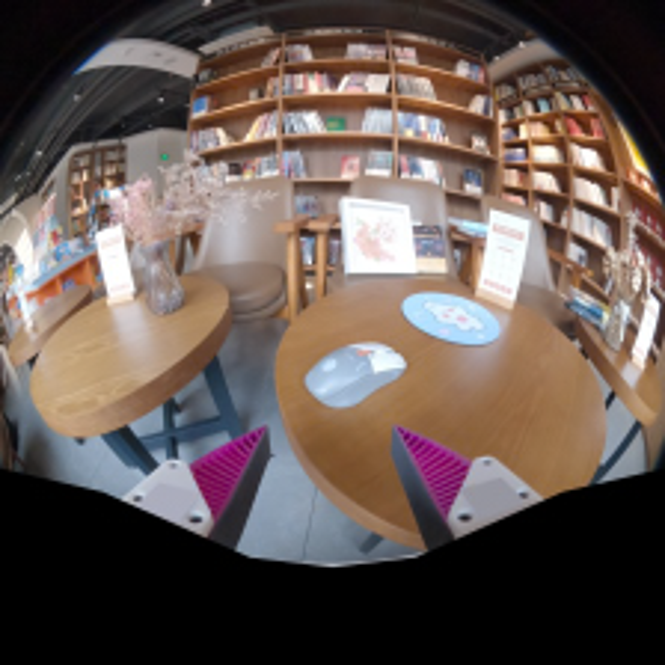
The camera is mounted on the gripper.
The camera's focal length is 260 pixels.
Edge to edge, the mouse spans 0.062 m.
From where the picture was taken, the mouse is about 0.278 m away.
